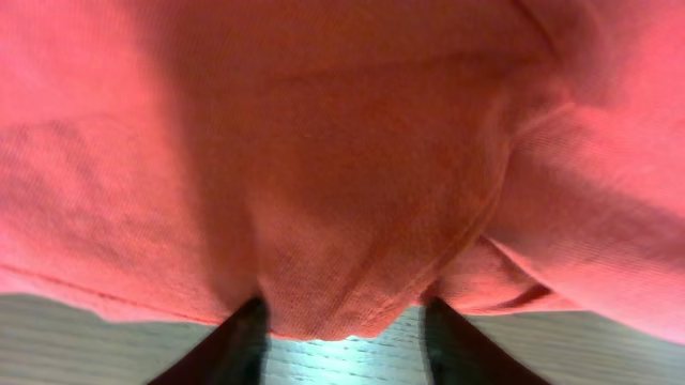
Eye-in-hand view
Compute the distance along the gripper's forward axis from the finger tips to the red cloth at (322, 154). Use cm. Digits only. 1.5
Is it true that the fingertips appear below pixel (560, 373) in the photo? no
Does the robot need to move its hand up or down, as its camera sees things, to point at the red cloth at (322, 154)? up
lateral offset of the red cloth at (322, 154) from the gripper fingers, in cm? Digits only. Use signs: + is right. -0.5
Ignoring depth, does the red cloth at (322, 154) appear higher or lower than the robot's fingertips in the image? higher
